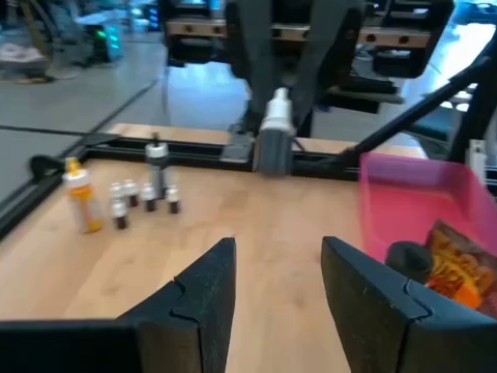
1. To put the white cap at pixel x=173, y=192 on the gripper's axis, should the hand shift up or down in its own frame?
down
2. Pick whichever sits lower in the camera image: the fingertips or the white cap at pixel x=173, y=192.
the fingertips
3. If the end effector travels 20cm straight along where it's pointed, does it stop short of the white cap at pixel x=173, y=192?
yes
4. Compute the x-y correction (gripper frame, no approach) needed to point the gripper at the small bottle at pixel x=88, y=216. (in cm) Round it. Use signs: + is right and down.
[-24, 15]
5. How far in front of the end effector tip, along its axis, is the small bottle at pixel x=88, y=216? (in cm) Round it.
35
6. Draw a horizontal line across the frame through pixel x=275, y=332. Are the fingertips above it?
yes
